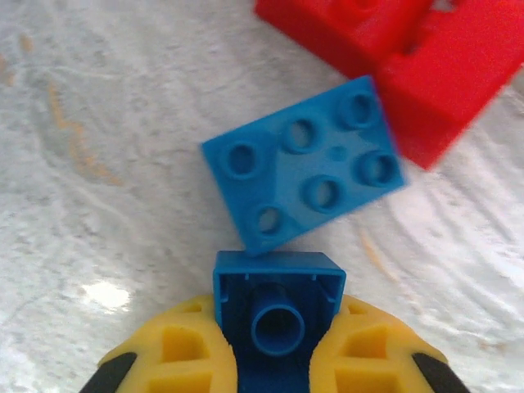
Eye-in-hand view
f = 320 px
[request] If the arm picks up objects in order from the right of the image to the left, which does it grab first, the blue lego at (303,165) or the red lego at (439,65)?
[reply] the red lego
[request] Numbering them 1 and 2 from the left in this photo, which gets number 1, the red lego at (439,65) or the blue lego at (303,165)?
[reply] the blue lego
